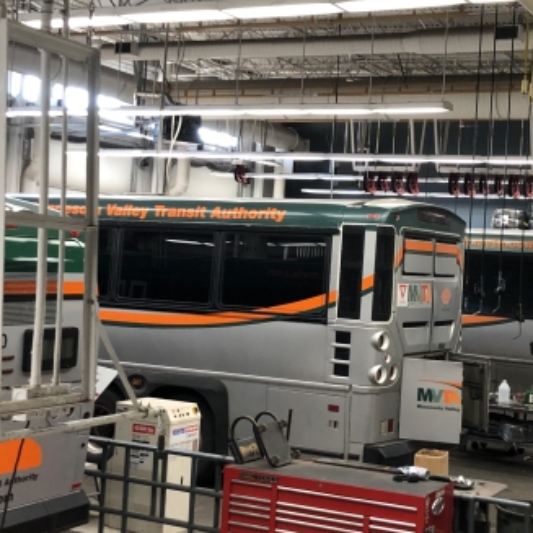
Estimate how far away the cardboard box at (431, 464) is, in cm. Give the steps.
Endpoints: (413, 462), (449, 462)
Actual size ≈ 32.3 cm
Size in the image = 449 − 413 = 36 px
Focal length ≈ 970 px
Distance = focal length × actual size ÷ size in the image = 970 × 32.3 ÷ 36 = 870.3 cm
